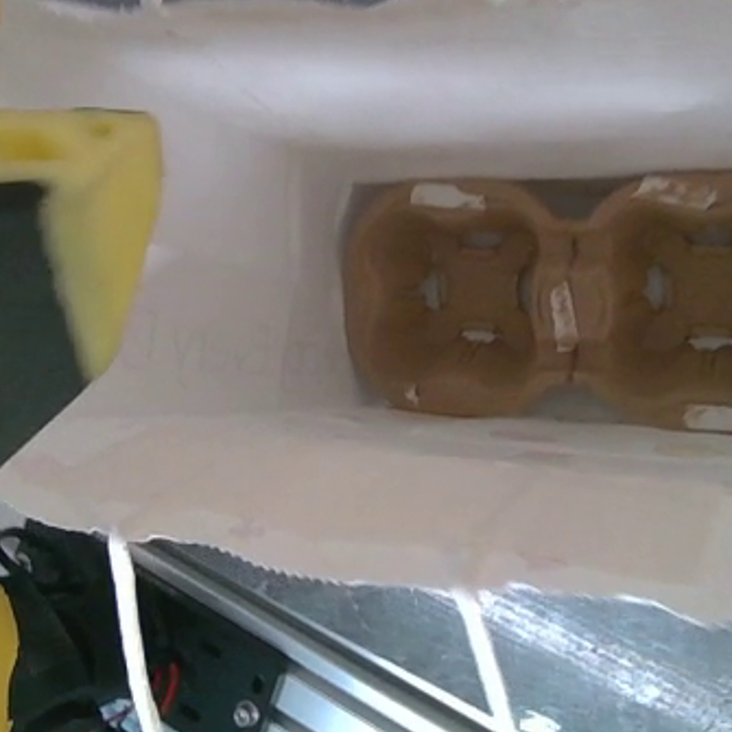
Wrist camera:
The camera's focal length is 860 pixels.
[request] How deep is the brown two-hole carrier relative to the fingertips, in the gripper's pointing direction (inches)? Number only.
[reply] 10.1
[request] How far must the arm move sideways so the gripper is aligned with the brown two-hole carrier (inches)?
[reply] right: 3.3
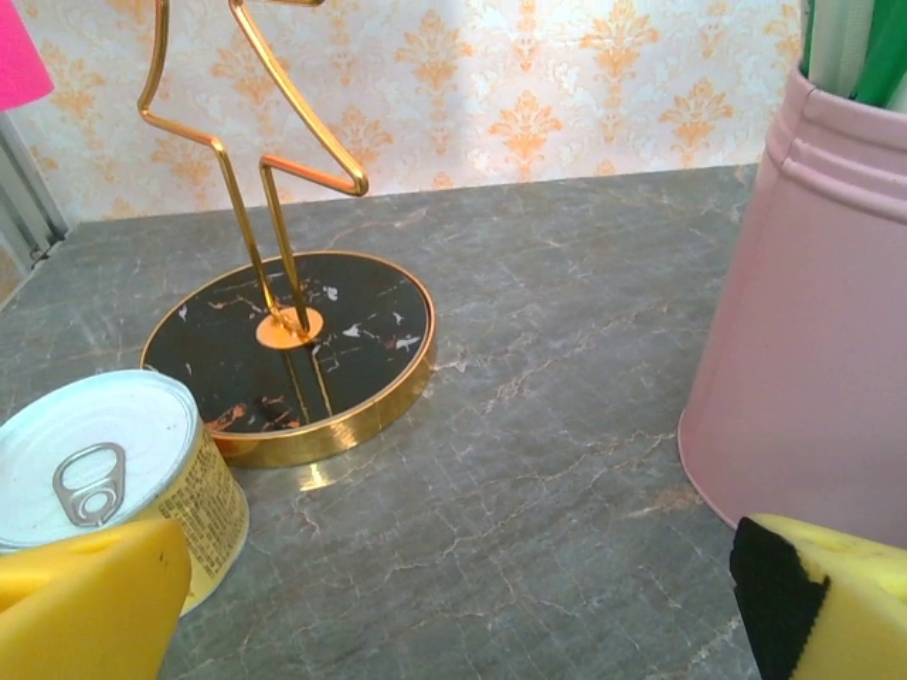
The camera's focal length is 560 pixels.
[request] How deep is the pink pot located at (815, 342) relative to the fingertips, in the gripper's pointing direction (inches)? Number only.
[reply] 3.0
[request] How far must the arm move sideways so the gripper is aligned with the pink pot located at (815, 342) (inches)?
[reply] right: 4.1
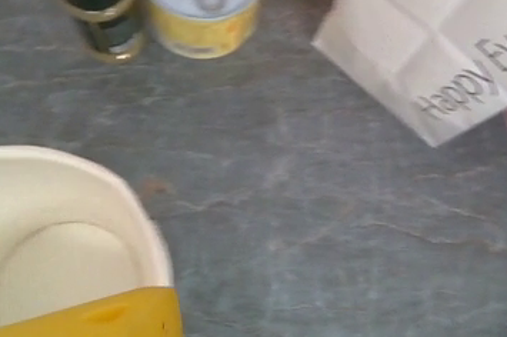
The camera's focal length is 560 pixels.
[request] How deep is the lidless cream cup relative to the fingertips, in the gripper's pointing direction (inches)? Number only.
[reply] 4.8
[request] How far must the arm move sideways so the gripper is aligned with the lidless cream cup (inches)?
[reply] left: 5.7
